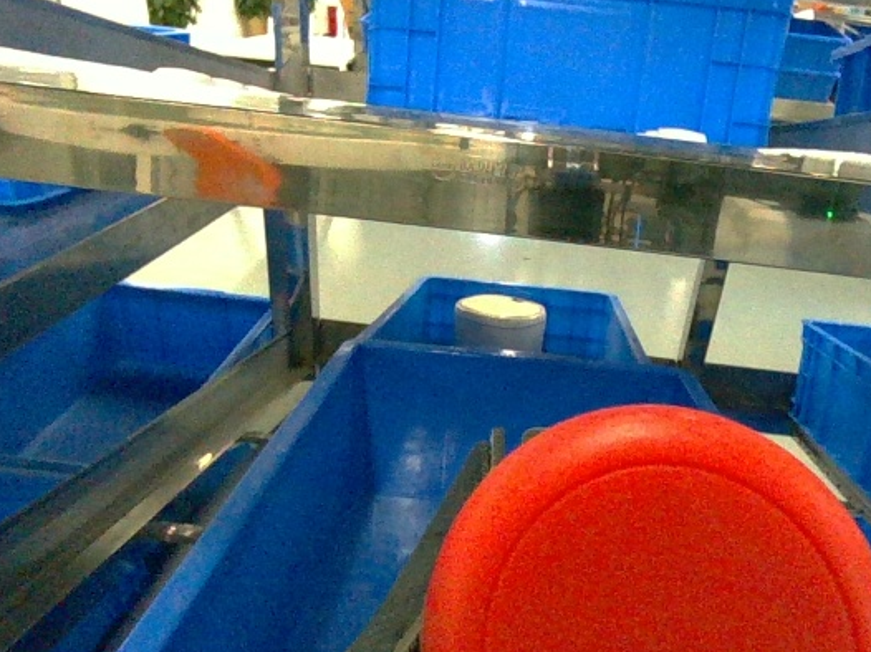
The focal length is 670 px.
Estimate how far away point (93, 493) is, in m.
0.616
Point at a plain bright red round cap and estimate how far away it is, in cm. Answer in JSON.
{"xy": [649, 553], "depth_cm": 5.9}
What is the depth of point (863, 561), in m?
0.065
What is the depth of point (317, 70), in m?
0.924
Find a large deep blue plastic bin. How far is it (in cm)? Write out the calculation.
Position in the image: (558, 38)
Opposite edges: (370, 17), (778, 61)
Apparent size = √((778 - 370)² + (61 - 17)²) = 410 px
True size ≈ 39.3 cm
Distance = focal length · true size / apparent size = 670 · 39.3 / 410 = 64.2 cm
